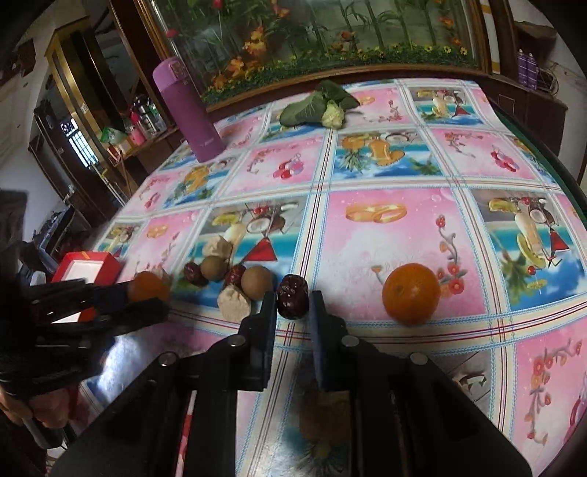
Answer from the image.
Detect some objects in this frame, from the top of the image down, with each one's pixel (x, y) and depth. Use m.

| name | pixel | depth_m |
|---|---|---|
| green leafy vegetable | [331, 91] | 0.297 |
| purple thermos bottle | [185, 104] | 0.315 |
| green leafy vegetable | [312, 109] | 0.320 |
| pink bottle | [137, 136] | 1.353 |

